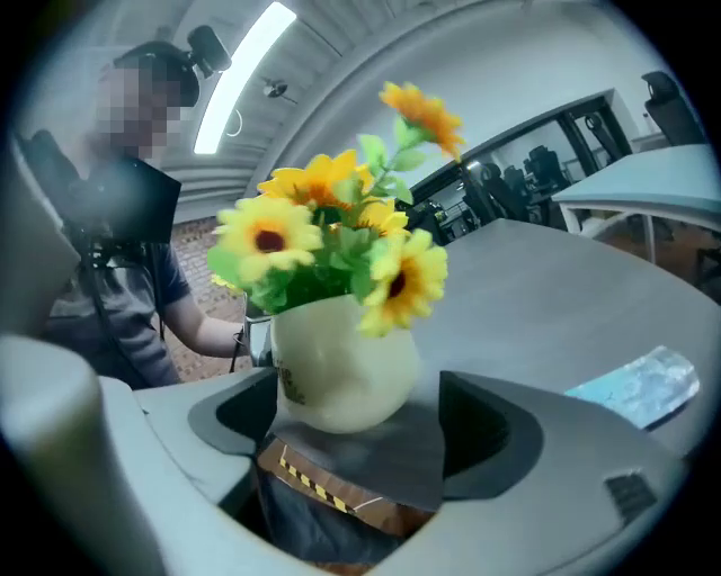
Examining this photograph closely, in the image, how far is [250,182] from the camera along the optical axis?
157.1cm

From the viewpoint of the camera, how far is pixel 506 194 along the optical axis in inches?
37.82

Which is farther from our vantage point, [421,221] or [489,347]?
[421,221]

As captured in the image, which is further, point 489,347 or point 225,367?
point 225,367

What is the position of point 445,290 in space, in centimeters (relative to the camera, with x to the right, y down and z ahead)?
(24.2, 1.4, 45.4)

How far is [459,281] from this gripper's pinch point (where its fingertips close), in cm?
45.3

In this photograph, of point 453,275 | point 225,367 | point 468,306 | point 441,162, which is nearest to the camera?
point 468,306

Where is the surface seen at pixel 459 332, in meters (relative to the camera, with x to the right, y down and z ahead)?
(0.174, 0.083, 0.270)

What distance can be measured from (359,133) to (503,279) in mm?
2220

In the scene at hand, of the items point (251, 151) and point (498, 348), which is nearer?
point (498, 348)

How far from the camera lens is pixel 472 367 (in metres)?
0.190

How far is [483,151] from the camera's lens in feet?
4.221

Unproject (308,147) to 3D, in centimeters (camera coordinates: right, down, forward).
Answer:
(-68.1, -178.3, 177.4)

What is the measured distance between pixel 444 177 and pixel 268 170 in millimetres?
1942

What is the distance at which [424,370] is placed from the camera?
9.50 inches

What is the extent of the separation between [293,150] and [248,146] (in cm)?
69.7

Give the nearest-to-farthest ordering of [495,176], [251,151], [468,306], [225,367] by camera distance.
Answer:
[468,306] → [495,176] → [225,367] → [251,151]

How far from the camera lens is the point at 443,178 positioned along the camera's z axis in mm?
1613

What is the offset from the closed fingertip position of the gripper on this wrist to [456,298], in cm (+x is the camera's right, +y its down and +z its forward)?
(23.8, -2.2, 26.9)

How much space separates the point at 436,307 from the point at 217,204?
2498 millimetres

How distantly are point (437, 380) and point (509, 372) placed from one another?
96 mm

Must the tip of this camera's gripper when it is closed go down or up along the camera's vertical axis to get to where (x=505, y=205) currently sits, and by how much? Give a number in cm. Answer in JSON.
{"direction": "up", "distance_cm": 67.3}

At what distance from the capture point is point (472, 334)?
0.243 meters

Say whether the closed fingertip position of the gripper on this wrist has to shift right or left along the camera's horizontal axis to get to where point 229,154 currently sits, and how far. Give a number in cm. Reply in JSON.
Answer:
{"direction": "left", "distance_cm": 158.2}

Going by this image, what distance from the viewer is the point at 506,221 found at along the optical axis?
67.7 cm

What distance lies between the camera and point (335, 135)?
170.8 cm

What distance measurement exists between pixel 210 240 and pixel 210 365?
49.69 inches
